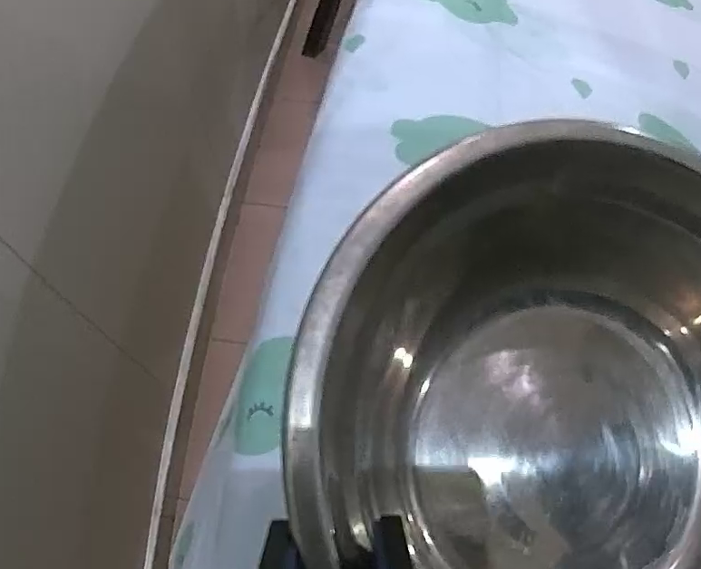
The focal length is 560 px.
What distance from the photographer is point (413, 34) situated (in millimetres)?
264

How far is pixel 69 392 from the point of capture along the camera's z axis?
1.641 ft

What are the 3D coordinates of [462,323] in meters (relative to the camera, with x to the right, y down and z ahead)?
(0.035, 0.011, 0.170)

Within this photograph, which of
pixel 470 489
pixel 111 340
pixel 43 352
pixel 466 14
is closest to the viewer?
pixel 470 489

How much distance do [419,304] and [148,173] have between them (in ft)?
1.853

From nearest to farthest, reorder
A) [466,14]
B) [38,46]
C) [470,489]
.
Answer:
[470,489]
[466,14]
[38,46]

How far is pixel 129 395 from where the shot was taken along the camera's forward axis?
0.659 meters

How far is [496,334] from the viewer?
6.84 inches

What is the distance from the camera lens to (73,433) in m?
0.513

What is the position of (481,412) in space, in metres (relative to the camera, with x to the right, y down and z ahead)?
(0.041, 0.039, 0.167)

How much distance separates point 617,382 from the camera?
171 millimetres

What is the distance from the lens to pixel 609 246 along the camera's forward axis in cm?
16.9

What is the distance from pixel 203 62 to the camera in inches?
29.63

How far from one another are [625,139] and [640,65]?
17.9cm

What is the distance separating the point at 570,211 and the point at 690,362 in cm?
7.1

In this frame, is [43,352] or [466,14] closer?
[466,14]

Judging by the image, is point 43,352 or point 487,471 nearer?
point 487,471

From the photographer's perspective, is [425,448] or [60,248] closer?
[425,448]

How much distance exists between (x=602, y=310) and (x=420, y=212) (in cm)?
8.2

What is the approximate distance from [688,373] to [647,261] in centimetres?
4.3

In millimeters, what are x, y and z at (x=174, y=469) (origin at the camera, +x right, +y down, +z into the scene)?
(-289, 295, 836)

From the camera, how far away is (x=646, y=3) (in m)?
0.300

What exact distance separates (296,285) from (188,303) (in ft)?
2.292
